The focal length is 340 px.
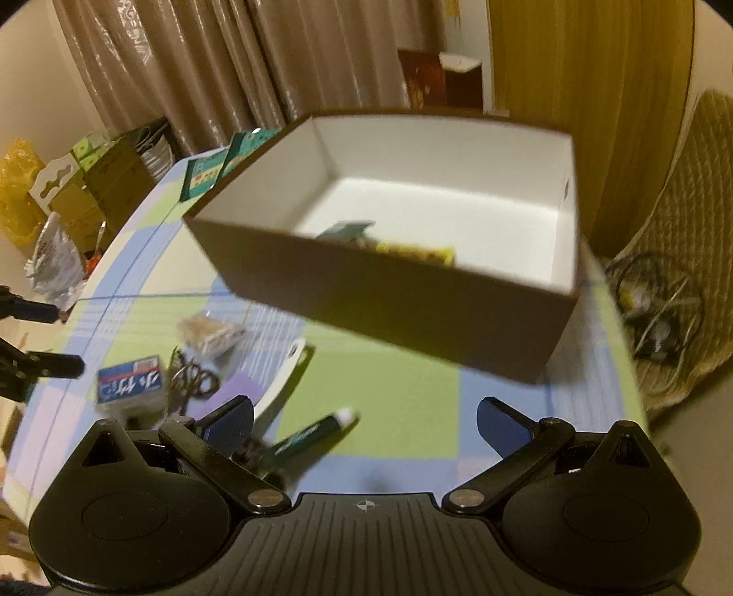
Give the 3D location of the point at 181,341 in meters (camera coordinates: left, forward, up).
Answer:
(0.213, 0.356, -0.026)

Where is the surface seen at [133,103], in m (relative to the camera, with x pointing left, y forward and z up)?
(1.206, 1.213, 1.118)

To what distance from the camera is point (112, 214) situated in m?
0.982

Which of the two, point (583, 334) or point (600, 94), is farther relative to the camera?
point (600, 94)

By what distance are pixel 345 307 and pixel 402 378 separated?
7.6 cm

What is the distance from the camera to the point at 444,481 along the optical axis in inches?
8.84

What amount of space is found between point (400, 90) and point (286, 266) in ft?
4.103

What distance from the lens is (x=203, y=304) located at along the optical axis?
38.6 centimetres

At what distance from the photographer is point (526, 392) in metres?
0.251

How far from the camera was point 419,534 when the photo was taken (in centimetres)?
4.8

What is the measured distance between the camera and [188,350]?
0.345 m

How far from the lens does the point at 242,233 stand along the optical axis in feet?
0.850

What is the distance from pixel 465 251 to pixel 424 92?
0.272 m

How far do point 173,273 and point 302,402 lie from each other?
0.982 ft

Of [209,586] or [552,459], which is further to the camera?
[552,459]

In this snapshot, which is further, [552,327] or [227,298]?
[227,298]

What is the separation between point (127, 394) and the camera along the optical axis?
0.870 ft

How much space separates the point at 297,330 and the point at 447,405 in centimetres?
16.2

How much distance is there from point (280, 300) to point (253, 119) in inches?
52.92

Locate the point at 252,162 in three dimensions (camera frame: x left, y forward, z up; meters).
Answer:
(0.130, 0.351, 0.180)

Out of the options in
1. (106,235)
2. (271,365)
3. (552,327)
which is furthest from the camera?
(106,235)

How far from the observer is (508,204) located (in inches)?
15.11

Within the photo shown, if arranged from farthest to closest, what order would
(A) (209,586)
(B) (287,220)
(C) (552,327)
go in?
(B) (287,220)
(C) (552,327)
(A) (209,586)
